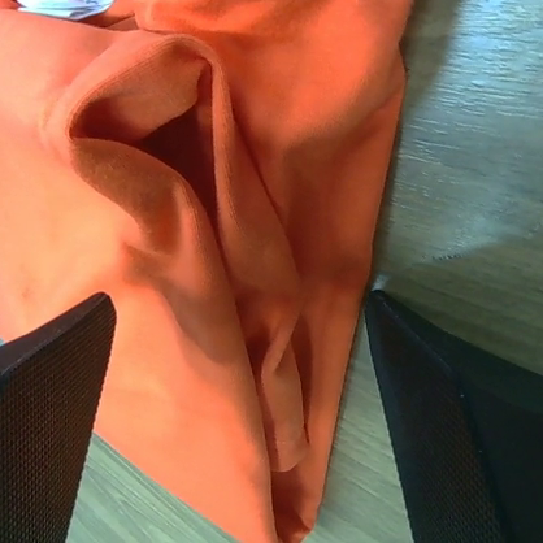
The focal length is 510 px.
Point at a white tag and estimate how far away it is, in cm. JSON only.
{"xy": [65, 4], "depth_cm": 17.1}
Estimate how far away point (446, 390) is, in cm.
8.6
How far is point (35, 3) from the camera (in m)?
0.173
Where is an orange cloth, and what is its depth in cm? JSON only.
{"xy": [174, 152], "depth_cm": 12.1}
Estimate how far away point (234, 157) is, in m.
0.115
